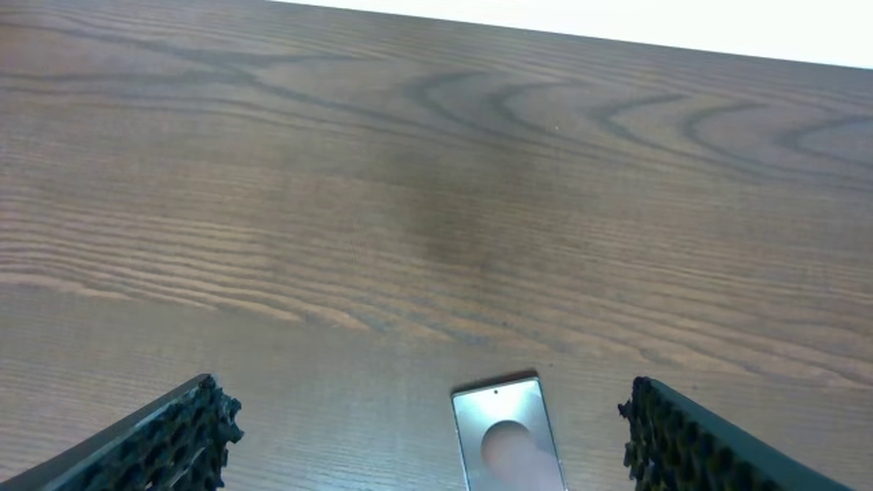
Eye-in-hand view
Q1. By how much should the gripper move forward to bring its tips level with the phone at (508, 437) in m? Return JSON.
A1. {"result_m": 0.186}

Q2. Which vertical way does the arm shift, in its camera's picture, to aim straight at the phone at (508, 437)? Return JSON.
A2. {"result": "down"}

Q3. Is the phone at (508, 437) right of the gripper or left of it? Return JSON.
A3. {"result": "right"}

